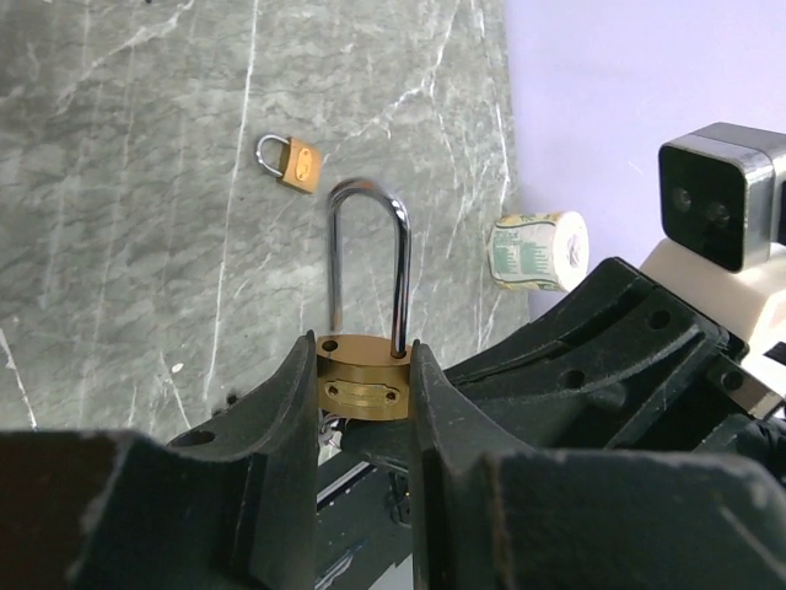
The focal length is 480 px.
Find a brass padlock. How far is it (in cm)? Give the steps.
Position in the image: (361, 369)
Opposite edges: (364, 178), (364, 419)
Apparent size = 419 - 178 = 241 px
Physical size ≈ 7.3 cm
Depth = focal length · physical size / apparent size = 480 · 7.3 / 241 = 14.5 cm
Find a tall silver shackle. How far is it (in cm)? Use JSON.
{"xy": [350, 187], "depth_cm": 13.5}
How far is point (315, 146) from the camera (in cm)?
40.6
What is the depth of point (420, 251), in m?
0.52
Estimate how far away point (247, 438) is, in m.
0.08
